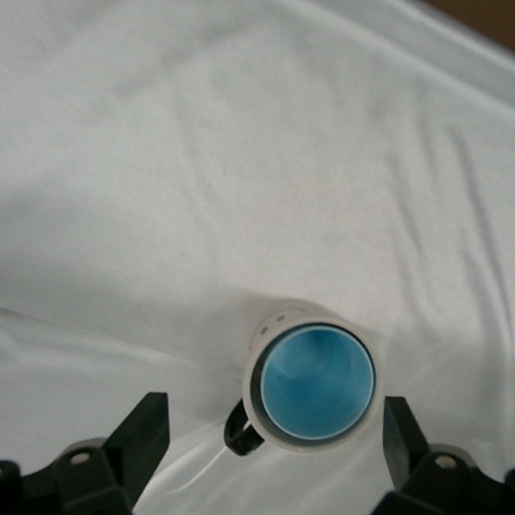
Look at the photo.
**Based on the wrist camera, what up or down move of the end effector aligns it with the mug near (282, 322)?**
Around 9 millimeters up, I think.

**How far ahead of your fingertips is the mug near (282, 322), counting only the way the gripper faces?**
I'd say 129 millimeters.

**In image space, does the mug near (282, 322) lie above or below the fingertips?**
The mug near (282, 322) appears above the fingertips in the picture.

